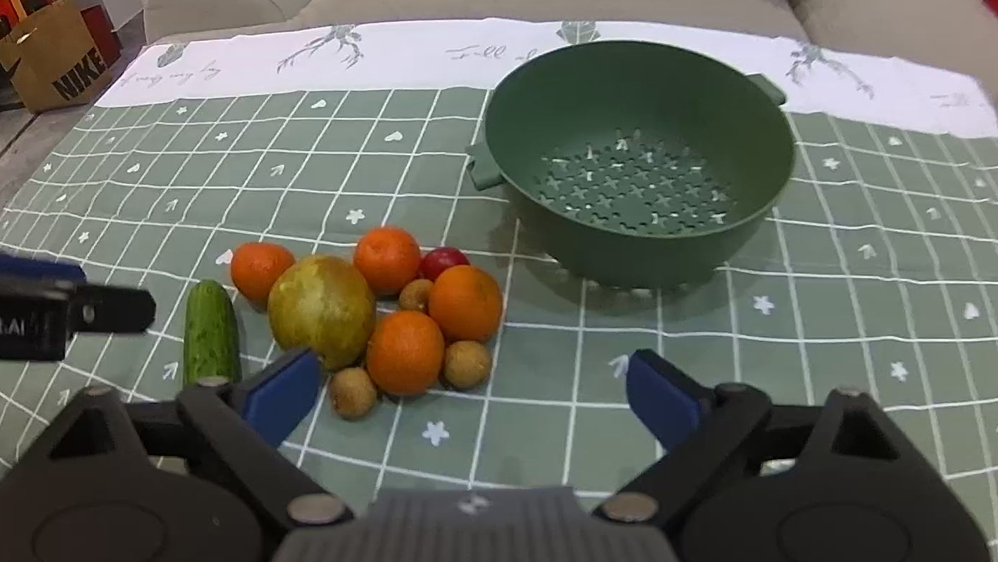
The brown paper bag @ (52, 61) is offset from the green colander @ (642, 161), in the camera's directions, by 1.649 m left, 0.547 m up and 1.001 m forward.
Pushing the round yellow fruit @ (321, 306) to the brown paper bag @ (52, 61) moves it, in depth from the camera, farther
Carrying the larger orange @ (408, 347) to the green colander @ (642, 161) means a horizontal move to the right in the frame.
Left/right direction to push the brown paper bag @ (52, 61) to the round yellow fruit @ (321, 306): right.
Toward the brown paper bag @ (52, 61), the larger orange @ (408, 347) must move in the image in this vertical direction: up.
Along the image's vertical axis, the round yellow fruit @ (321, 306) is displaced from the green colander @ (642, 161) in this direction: down.
